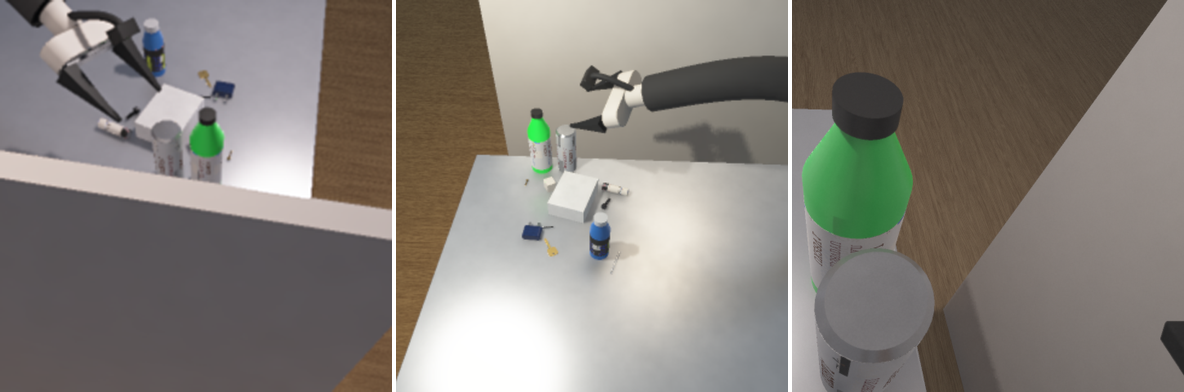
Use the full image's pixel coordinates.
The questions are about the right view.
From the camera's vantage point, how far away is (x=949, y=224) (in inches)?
57.77

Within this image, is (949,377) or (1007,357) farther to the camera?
(949,377)

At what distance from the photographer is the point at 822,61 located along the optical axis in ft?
5.84

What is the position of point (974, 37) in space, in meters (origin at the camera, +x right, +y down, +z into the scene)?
(-0.094, -1.089, 2.439)

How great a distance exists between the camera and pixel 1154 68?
0.46 m

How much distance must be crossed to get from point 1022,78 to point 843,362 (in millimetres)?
2359

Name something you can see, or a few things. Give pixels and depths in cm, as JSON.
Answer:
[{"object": "bottle", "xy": [856, 174], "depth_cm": 16.5}, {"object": "can", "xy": [870, 319], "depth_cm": 15.0}]

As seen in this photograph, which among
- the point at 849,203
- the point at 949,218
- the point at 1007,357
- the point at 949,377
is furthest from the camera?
the point at 949,218

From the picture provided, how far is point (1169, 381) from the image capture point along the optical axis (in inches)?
18.52

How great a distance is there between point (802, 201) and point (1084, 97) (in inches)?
93.69

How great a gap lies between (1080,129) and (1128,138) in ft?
0.32

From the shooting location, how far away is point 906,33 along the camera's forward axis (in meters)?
2.19

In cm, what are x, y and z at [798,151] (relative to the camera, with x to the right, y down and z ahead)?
(-18.8, -4.4, 34.3)

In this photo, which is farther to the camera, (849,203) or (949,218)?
(949,218)

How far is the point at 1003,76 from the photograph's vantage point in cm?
227.1

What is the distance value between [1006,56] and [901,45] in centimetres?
72.0

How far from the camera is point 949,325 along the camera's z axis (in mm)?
1203

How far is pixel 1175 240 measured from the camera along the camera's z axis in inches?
17.72
